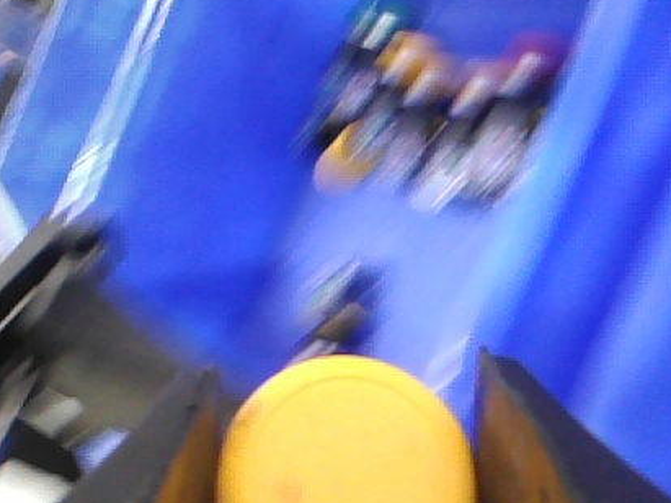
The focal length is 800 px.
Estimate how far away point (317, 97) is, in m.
0.632
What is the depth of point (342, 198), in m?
0.584
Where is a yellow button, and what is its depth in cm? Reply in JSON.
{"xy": [346, 485], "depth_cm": 10.6}
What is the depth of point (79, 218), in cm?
19.4
